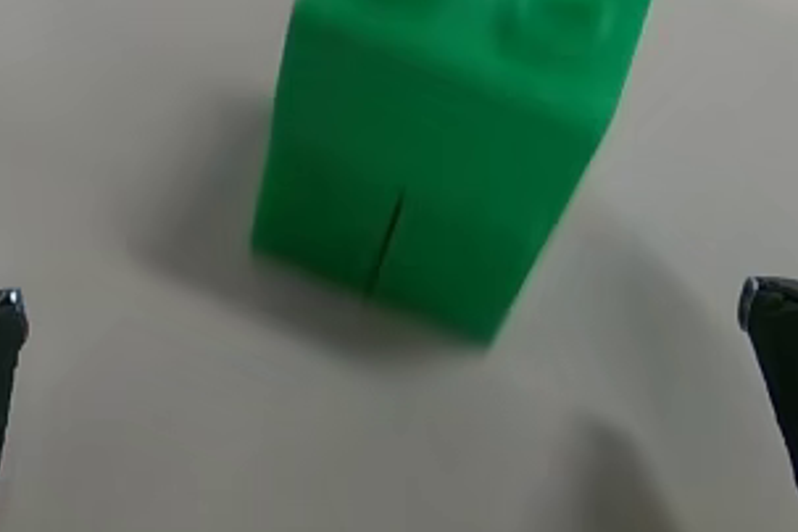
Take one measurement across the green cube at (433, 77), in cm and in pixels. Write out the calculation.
Real span ≈ 3.0 cm
Endpoints: (290, 19), (597, 144)
Span in pixels = √((597 - 290)² + (144 - 19)²) = 331 px
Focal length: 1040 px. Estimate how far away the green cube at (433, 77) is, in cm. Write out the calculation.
Depth = focal length · real span / span in pixels = 1040 · 3.0 / 331 = 9.4 cm
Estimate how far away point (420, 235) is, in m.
0.108
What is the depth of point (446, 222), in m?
0.106
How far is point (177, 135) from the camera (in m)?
0.130
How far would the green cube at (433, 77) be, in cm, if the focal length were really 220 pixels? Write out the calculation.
Depth = focal length · real span / span in pixels = 220 · 3.0 / 331 = 2.0 cm
